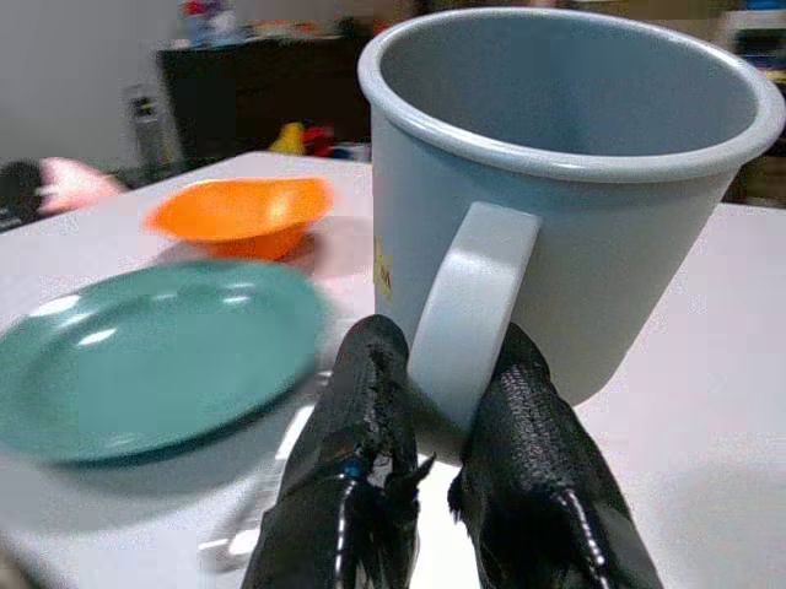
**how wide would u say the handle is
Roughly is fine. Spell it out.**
One centimetre

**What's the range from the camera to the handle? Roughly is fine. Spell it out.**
Seven centimetres

